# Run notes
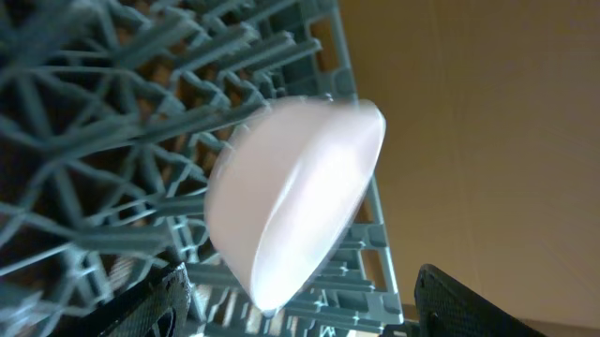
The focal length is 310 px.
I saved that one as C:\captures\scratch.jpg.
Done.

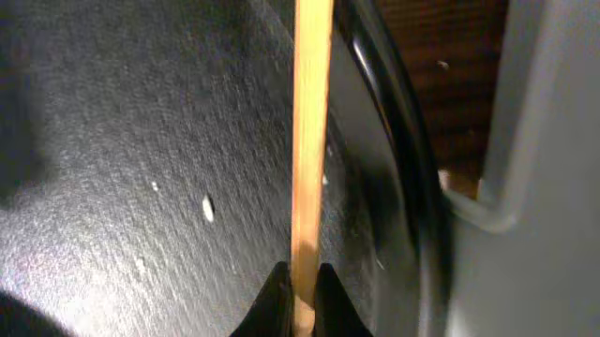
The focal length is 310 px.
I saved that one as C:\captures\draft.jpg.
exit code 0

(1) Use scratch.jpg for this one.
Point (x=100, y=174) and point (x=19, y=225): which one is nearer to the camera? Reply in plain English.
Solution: Of point (x=100, y=174) and point (x=19, y=225), the shallower in depth is point (x=19, y=225).
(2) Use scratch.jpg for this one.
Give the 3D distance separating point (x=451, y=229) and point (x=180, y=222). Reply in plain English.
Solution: Taking depth into account, point (x=451, y=229) and point (x=180, y=222) are 44.7 centimetres apart.
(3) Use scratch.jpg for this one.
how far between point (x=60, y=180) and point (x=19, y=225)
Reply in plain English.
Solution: Point (x=60, y=180) and point (x=19, y=225) are 3.0 centimetres apart.
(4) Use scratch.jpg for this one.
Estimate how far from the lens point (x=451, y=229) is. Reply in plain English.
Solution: Point (x=451, y=229) has a depth from the camera of 50.9 centimetres.
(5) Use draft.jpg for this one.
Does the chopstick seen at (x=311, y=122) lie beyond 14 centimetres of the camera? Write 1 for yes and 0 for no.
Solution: 0
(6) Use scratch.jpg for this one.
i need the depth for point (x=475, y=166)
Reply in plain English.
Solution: The range from the camera to point (x=475, y=166) is 45.4 centimetres.
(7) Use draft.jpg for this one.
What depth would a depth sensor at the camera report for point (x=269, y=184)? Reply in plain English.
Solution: Seen from the camera, point (x=269, y=184) lies at a depth of 9.6 centimetres.
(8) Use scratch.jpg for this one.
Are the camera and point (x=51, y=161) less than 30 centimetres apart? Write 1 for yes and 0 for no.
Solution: 1
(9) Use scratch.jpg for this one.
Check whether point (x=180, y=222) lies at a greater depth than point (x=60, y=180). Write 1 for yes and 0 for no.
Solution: 1
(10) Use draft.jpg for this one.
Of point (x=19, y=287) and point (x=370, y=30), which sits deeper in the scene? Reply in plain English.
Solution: Ranking point (x=19, y=287) and point (x=370, y=30) by depth, the farther comes out as point (x=19, y=287).
